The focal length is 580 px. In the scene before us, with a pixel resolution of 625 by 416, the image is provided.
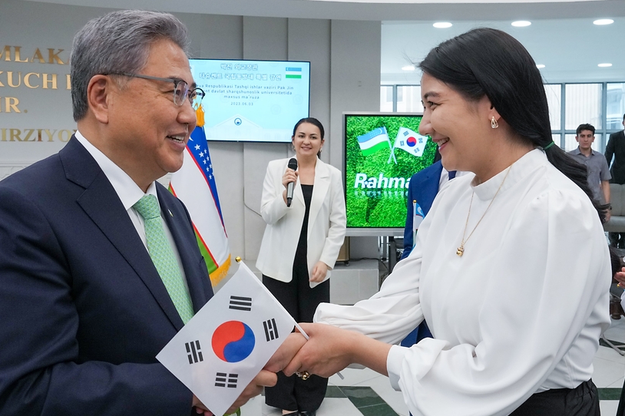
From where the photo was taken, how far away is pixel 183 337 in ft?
3.72

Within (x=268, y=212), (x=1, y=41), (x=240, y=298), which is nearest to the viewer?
(x=240, y=298)

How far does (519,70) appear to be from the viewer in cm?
136

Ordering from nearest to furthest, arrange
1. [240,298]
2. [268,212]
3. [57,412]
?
[57,412] < [240,298] < [268,212]

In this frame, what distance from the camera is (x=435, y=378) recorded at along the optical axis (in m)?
1.29

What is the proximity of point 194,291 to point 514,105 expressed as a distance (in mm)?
875

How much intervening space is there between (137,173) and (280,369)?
2.00 ft

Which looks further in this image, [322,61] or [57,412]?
[322,61]

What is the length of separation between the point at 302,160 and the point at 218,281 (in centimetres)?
104

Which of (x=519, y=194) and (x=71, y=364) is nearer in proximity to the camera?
(x=71, y=364)

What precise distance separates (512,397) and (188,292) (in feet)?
2.53

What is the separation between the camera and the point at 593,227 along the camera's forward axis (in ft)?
4.07

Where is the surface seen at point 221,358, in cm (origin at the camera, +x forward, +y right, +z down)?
(121, -19, 32)

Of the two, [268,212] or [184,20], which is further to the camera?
[184,20]

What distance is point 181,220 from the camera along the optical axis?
157 centimetres

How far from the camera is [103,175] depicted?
1233mm

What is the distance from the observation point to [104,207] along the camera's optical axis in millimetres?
1195

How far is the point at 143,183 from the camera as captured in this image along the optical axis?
1.36m

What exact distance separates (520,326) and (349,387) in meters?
3.14

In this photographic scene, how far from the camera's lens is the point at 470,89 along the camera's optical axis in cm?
138

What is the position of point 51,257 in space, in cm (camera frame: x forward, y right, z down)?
(107, -48, 9)

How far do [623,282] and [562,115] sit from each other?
14.4 metres

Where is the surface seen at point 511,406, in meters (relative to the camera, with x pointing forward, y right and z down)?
(1.23, 0.42, 0.42)
